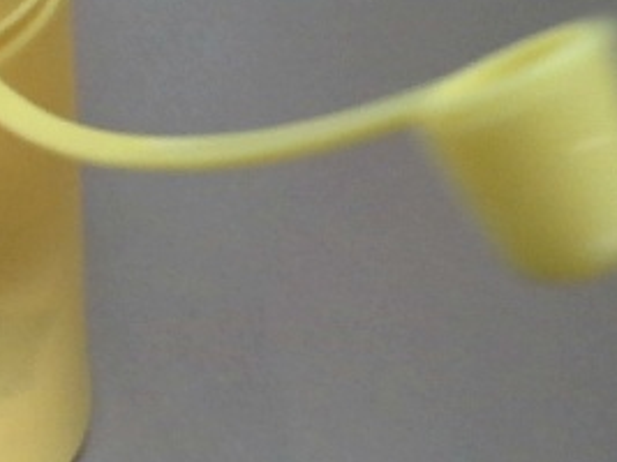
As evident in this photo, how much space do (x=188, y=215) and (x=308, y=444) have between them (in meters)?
0.082

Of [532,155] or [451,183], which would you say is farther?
[451,183]

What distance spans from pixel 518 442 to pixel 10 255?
0.154 m

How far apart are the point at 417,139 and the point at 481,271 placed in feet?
0.184

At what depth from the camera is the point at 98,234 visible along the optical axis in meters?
0.269

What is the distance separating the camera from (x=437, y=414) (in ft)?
0.817

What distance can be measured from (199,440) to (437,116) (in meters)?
0.146

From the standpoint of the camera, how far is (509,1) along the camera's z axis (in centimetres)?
37.0

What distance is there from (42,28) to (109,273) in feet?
0.486

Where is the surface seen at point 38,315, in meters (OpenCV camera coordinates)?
(-0.052, 0.016, 0.166)

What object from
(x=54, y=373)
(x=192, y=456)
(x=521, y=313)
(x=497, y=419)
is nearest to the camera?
(x=54, y=373)

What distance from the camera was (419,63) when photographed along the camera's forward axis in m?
0.339

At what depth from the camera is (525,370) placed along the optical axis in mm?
262

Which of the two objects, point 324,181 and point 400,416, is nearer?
point 400,416

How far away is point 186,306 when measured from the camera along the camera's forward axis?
0.258m

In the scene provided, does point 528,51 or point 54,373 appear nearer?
point 528,51

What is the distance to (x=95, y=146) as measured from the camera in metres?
0.116

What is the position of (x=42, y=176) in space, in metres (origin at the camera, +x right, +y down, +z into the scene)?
(-0.043, -0.009, 0.141)

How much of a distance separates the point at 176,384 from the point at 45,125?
0.464 ft

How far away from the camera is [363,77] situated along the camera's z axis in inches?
13.00

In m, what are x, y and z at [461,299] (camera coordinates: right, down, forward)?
(0.044, 0.020, 0.274)

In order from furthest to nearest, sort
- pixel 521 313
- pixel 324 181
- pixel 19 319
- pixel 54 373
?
pixel 324 181
pixel 521 313
pixel 54 373
pixel 19 319

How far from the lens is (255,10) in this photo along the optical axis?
1.138 feet
